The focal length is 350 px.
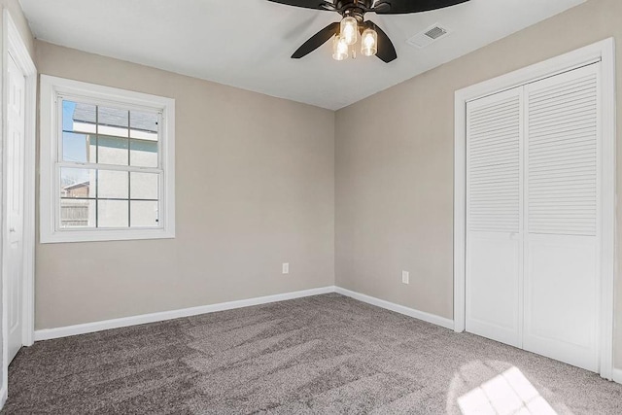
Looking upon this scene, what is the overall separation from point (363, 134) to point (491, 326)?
2.44m

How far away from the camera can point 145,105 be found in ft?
11.1

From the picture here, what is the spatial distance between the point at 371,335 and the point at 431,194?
4.71 feet

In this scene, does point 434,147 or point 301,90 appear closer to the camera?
point 434,147

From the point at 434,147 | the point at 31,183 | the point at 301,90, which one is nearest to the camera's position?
the point at 31,183

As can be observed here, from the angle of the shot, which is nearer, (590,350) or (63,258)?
(590,350)

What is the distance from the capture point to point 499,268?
9.36ft

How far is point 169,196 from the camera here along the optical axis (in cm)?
345

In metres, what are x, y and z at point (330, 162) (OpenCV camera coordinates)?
(0.27, -0.60, 4.67)

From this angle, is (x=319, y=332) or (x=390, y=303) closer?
(x=319, y=332)

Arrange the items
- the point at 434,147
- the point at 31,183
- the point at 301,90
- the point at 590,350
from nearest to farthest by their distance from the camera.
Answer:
the point at 590,350 < the point at 31,183 < the point at 434,147 < the point at 301,90

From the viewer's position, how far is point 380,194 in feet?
13.0

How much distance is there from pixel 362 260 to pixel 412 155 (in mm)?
1407

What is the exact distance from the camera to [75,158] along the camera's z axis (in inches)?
122

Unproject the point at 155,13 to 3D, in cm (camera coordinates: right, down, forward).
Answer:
(-110, -139, 248)

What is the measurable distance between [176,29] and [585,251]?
11.0ft

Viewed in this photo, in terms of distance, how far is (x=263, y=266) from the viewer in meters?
4.05

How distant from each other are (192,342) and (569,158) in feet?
10.3

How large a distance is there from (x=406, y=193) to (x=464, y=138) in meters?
0.80

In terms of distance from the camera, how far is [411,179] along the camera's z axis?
3578mm

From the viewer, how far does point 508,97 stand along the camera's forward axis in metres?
2.79

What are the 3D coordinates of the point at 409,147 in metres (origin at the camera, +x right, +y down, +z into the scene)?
(1.02, -0.63, 3.61)

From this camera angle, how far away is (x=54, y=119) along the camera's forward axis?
9.82 ft
